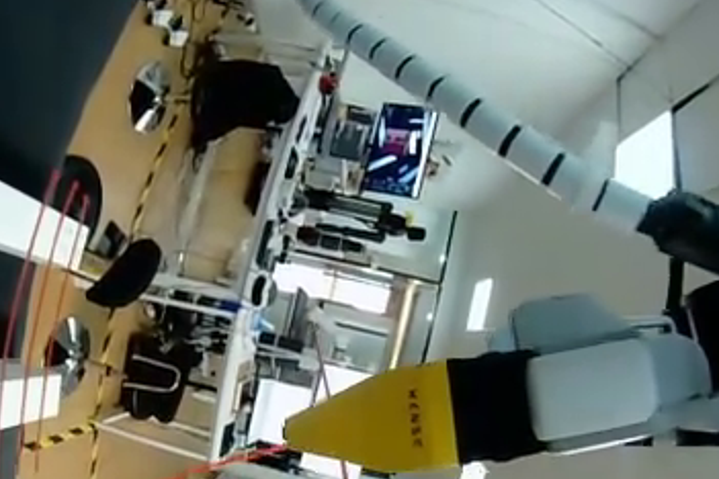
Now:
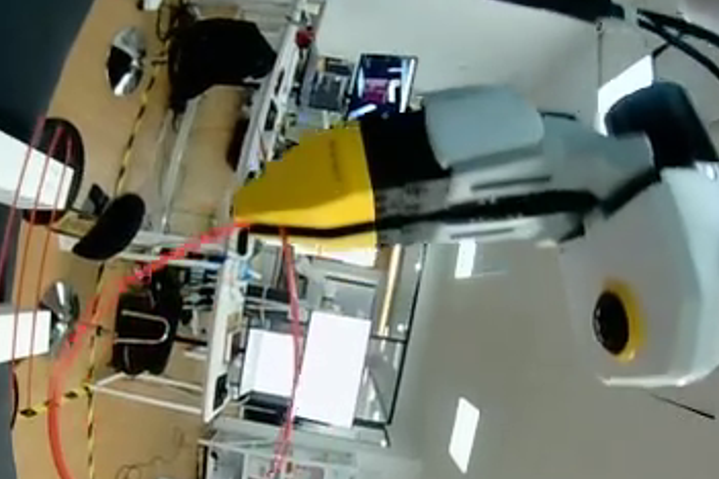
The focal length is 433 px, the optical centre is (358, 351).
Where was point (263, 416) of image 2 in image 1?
[268, 460]
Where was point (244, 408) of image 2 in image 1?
[250, 454]
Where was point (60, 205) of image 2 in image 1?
[74, 263]
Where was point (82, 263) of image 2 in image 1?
[95, 308]
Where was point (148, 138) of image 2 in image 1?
[167, 176]
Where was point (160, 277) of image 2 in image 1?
[172, 316]
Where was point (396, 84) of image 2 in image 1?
[417, 136]
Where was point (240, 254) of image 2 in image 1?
[254, 305]
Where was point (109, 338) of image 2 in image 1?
[118, 379]
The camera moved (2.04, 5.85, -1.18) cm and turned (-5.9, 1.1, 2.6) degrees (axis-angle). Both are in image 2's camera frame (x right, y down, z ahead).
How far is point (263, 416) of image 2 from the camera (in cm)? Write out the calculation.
In image 1: (268, 460)
Lens distortion: small
With the camera's turn undone = (268, 460) rotated by (5.9, -1.1, -2.6) degrees = (265, 418)
Shift in x = 265 − 263 = 2 px, too small to triangulate
Estimated depth ≈ 623.6 cm
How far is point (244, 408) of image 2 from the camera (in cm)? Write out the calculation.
In image 1: (250, 454)
Lens distortion: small
With the camera's turn undone = (250, 454) rotated by (5.9, -1.1, -2.6) degrees = (247, 413)
Shift in y = 413 − 408 = 5 px, too small to triangulate
Estimated depth ≈ 630.3 cm
